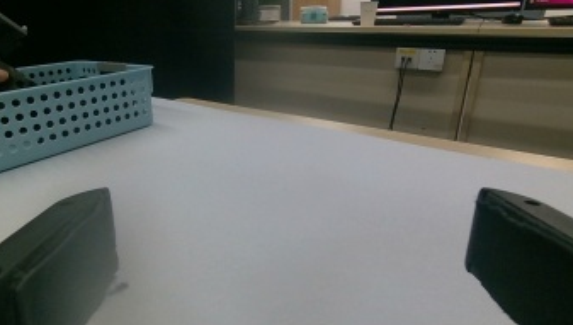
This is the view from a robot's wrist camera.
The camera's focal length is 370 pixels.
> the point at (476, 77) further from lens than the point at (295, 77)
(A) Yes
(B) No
(B)
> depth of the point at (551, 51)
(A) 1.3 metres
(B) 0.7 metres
(A)
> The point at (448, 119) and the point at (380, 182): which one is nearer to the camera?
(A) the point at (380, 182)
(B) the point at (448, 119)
(A)
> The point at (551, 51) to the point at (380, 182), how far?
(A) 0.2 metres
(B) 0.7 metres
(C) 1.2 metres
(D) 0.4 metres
(C)
